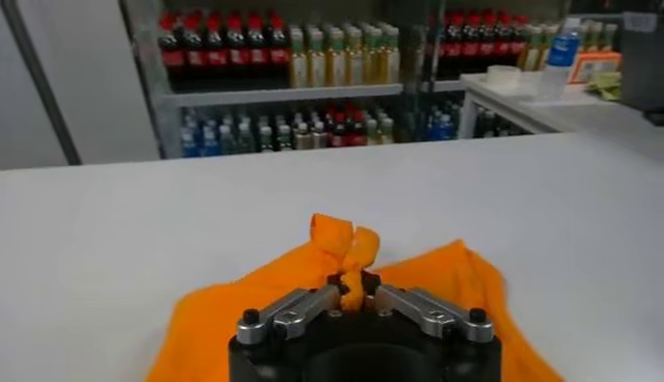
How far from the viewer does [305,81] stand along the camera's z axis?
4.175 feet

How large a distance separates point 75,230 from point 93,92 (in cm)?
160.0

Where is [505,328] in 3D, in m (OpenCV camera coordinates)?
(0.157, 0.119, 0.308)

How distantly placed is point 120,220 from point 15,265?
0.11 meters

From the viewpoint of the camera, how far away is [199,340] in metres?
0.29

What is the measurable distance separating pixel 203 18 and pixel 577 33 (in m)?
1.19

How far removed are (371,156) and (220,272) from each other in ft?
1.16

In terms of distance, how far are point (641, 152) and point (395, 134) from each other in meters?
0.90

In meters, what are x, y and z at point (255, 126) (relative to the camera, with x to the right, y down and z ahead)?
(-0.317, -0.291, 1.418)

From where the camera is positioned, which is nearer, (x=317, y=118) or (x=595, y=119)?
(x=595, y=119)

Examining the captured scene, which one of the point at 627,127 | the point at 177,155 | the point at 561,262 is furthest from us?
the point at 177,155

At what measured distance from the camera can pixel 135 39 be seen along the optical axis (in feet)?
3.32

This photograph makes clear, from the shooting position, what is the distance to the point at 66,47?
1556 mm

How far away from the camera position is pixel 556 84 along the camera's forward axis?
94.1 centimetres

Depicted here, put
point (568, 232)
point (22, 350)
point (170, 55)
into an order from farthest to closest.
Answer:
point (170, 55)
point (568, 232)
point (22, 350)

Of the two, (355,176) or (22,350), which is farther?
(355,176)

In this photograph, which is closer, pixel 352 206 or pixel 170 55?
pixel 352 206

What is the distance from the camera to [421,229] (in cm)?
44.5

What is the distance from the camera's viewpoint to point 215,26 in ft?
3.79

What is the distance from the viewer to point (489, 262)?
39.2cm

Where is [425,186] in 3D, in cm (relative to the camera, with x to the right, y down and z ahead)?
(14.7, -1.6, 53.7)

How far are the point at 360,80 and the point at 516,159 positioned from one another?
814mm

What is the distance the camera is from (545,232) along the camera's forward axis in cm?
44.2
